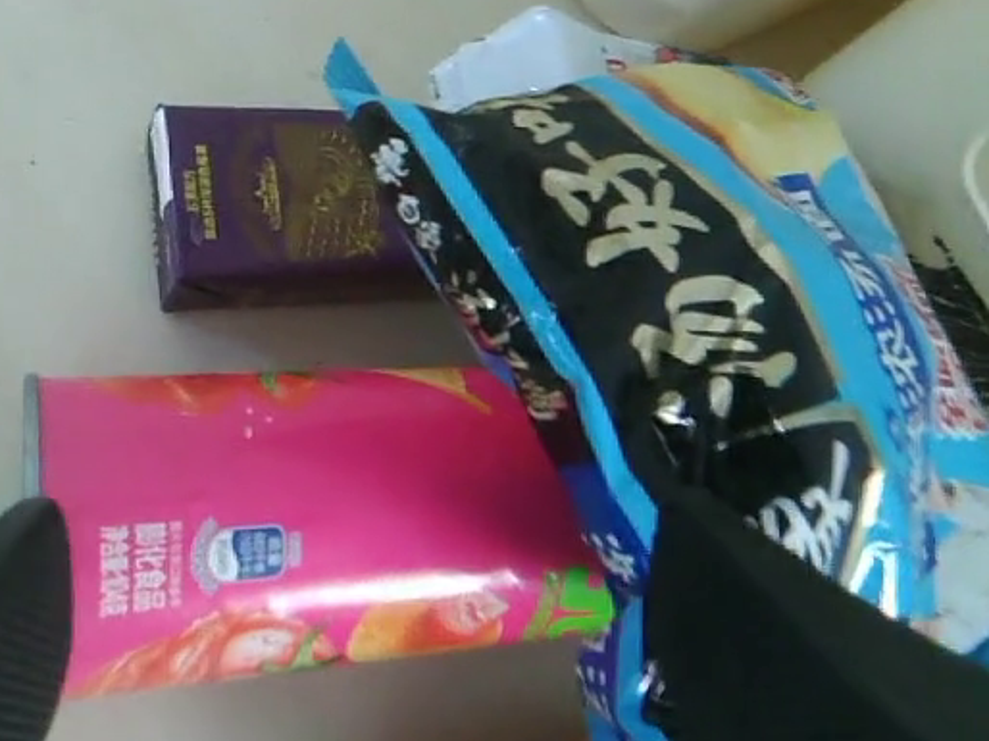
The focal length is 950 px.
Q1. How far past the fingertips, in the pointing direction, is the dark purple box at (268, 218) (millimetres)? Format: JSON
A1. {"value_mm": 138}

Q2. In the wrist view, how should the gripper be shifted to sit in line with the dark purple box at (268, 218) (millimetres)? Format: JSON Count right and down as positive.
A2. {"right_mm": -25, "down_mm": -7}

